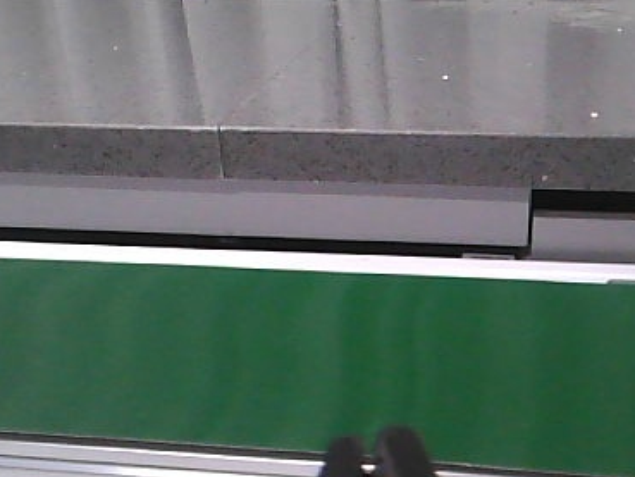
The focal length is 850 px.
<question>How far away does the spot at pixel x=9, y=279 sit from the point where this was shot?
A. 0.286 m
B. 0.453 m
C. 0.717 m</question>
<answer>B</answer>
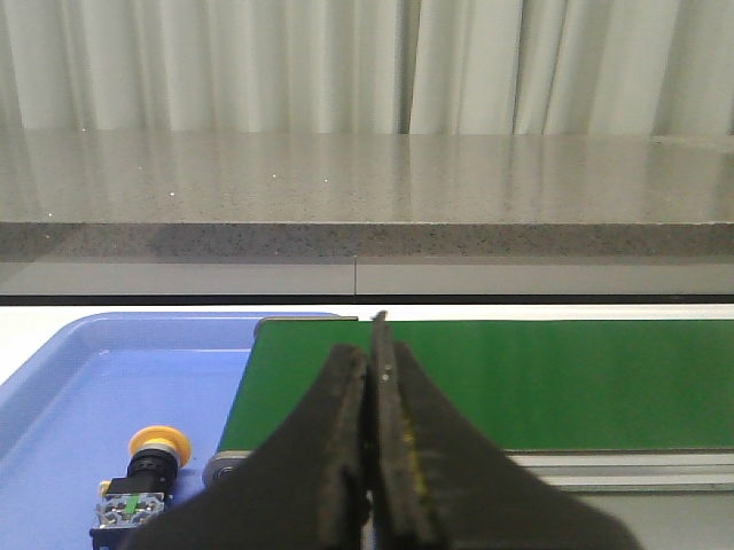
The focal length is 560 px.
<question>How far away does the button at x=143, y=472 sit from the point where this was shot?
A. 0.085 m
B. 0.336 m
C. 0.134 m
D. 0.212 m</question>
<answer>B</answer>
